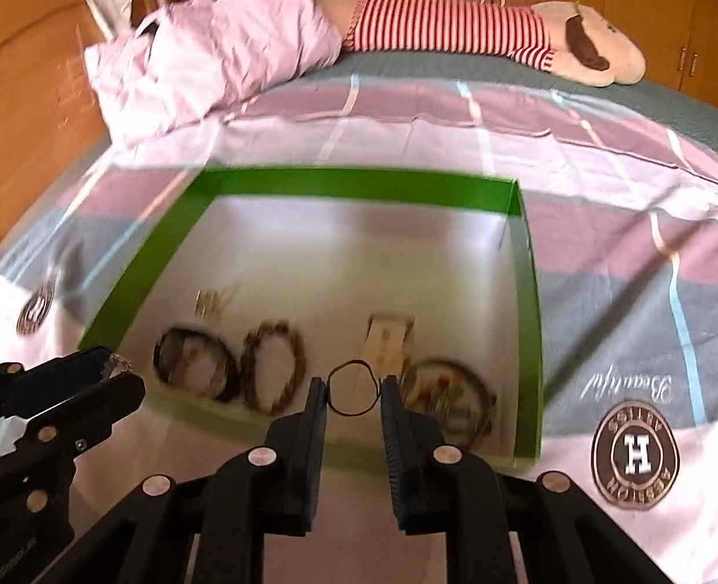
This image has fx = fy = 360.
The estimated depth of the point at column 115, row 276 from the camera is 330 mm.
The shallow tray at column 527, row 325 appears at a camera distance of 184 mm.
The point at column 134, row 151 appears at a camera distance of 529 mm.
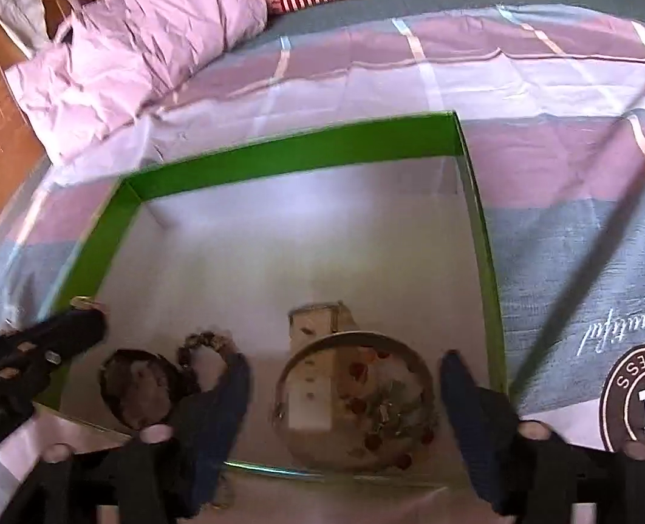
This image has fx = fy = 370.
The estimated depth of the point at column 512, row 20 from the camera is 451 mm.
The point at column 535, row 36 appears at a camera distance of 411 mm.
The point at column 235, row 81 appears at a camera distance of 539 mm.
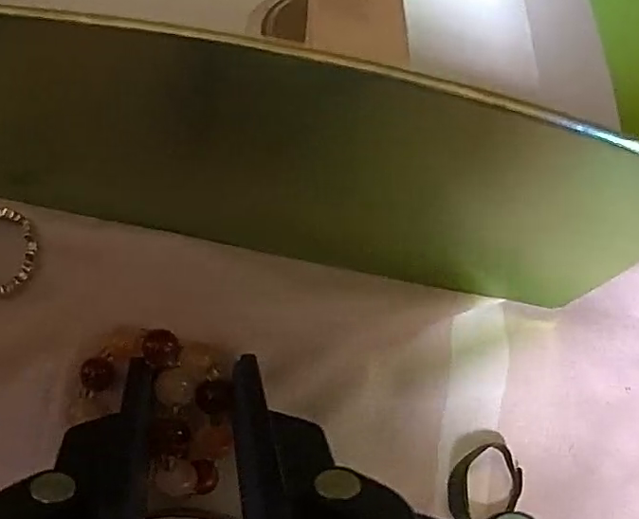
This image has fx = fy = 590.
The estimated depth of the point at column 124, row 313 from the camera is 130 mm.
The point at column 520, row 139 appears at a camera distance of 87 mm.
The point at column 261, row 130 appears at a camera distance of 93 mm.
